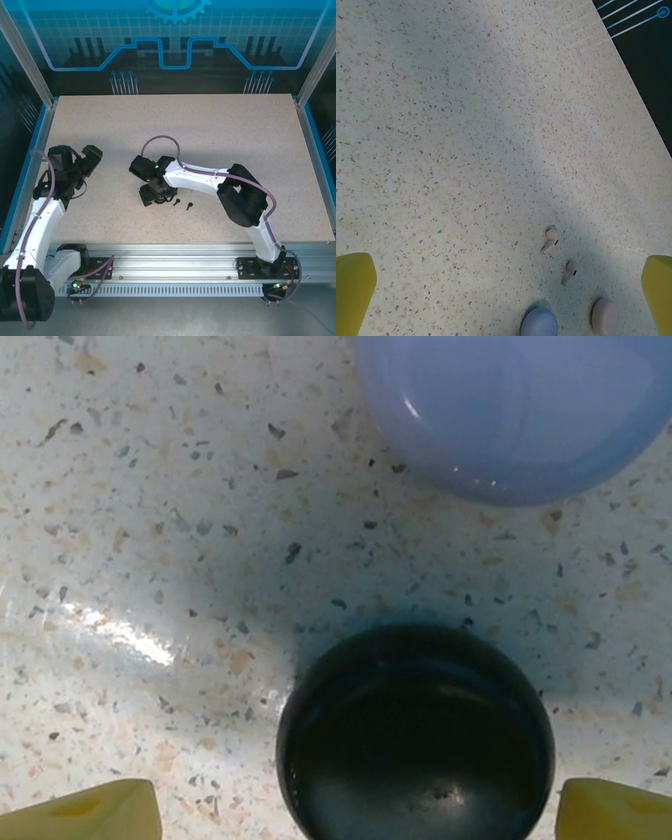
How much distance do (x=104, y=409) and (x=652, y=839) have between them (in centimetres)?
10.6

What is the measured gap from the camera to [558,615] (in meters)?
0.106

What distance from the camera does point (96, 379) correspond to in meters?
0.101

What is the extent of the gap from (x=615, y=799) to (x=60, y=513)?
0.342ft

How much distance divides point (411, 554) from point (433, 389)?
0.033 metres

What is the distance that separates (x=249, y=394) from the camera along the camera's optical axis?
0.100 meters

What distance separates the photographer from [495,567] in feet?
0.343

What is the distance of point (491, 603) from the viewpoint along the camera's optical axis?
0.349 feet

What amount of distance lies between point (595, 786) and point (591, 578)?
0.038 meters

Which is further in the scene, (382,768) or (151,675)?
(151,675)

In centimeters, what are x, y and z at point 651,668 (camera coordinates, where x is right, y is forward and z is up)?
(6.0, 10.7, -1.5)

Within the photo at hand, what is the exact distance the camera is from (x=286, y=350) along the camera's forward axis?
9.8cm

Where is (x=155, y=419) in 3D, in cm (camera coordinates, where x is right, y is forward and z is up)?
(-3.2, 10.2, 3.0)

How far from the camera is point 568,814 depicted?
0.288 feet

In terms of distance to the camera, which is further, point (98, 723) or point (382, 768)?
point (98, 723)

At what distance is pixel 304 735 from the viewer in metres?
0.096

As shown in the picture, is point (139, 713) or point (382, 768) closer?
point (382, 768)

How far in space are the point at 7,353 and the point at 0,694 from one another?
0.067 meters

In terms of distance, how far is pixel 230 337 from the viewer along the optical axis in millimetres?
98

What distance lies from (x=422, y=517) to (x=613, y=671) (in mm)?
48

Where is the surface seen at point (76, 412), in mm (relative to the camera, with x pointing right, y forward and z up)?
(-46, 103, 31)
